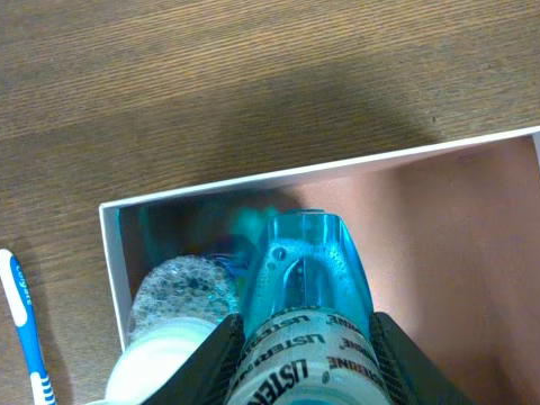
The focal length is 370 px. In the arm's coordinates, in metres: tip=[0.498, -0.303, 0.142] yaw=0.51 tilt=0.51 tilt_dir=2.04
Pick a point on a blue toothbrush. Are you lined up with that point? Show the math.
Blue toothbrush: at (9, 266)
Spot straight below the gripper: (307, 332)
Offset right in the image ≈ -0.187 m
Offset up in the image ≈ -0.001 m
Image right, in the arm's axes = (cos(yaw), sin(yaw)) = (cos(0.51), sin(0.51)) = (0.873, 0.488)
Image up, in the arm's axes = (-sin(yaw), cos(yaw)) = (-0.488, 0.873)
Move = offset right × image right + offset up × image up = -0.187 × (0.873, 0.488) + (-0.001) × (-0.488, 0.873) = (-0.163, -0.092) m
New position = tip + move = (0.498, -0.303) + (-0.163, -0.092) = (0.335, -0.395) m
Distance to move = √((-0.163)² + (-0.092)²) = 0.187 m
Lined up (within 0.02 m)? 0.187 ≥ 0.02, so no
